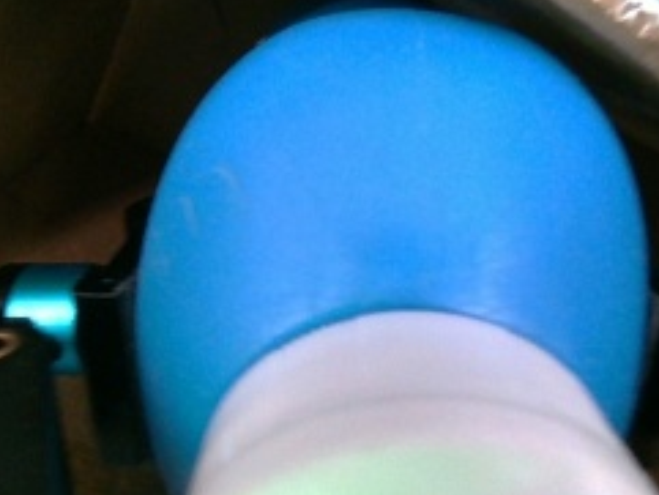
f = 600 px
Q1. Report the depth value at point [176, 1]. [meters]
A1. 0.196 meters

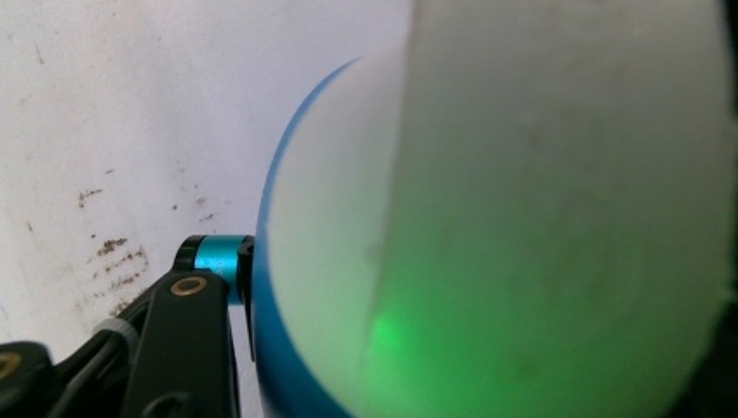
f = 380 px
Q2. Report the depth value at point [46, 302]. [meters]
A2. 0.205 meters

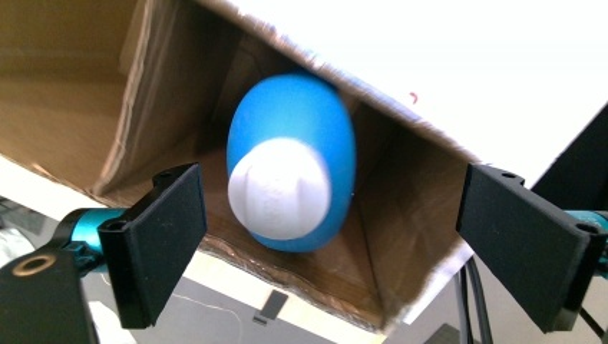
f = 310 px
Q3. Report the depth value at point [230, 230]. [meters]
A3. 0.159 meters

